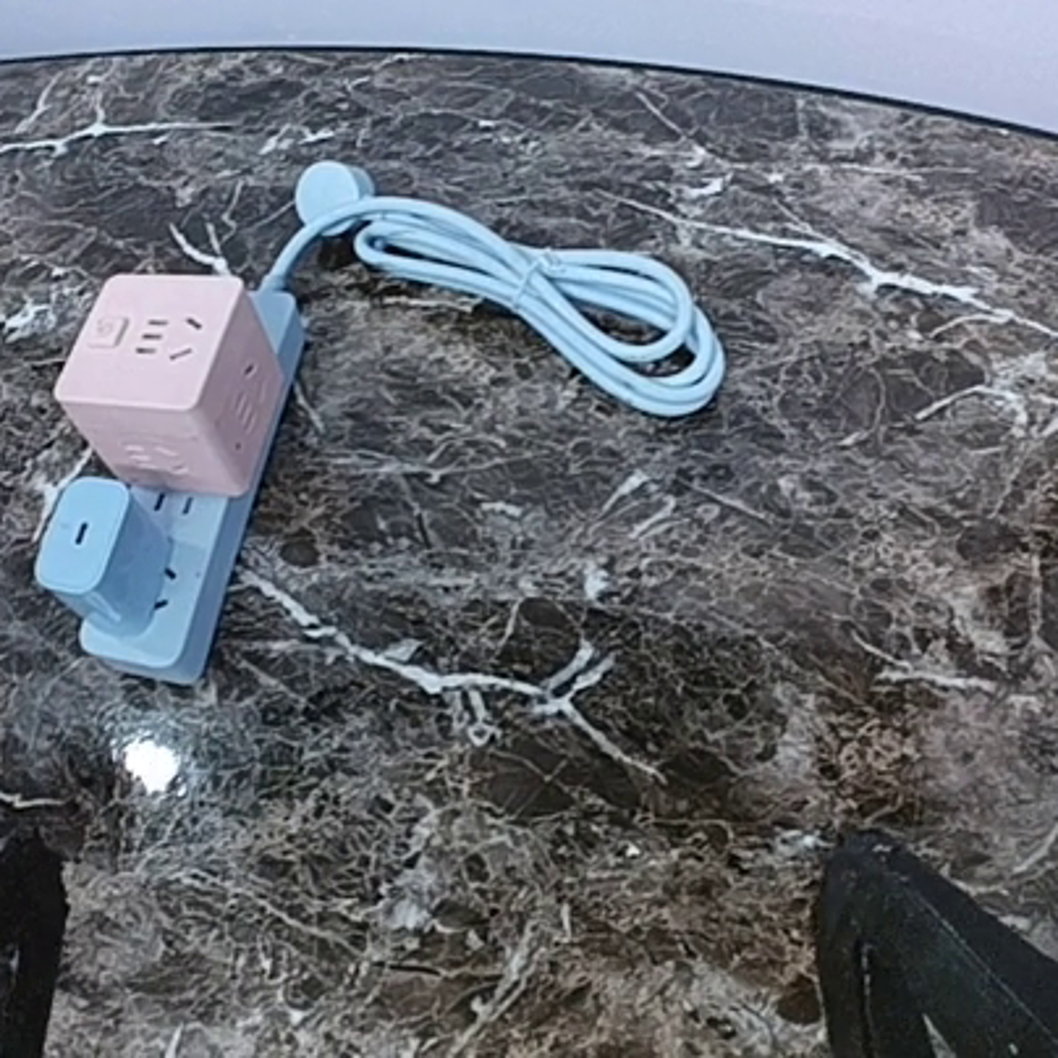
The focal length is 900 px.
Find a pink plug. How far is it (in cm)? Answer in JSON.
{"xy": [168, 383], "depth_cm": 29.2}
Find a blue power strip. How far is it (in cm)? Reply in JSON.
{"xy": [134, 559], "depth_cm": 29.5}
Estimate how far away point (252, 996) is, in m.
0.26
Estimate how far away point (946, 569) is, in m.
0.31
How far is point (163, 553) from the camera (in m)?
0.32
